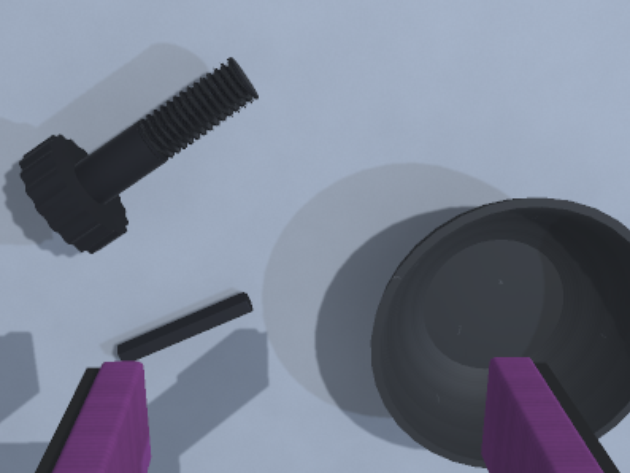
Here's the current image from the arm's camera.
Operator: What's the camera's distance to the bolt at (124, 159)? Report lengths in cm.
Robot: 22
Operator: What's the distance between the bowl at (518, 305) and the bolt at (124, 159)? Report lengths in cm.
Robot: 15
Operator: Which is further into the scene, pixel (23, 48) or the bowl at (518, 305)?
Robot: bowl at (518, 305)
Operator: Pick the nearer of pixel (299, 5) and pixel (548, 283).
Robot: pixel (299, 5)
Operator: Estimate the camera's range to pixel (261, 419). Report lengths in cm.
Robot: 29
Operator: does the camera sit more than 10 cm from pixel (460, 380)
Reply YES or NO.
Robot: YES
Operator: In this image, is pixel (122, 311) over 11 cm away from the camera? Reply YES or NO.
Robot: YES
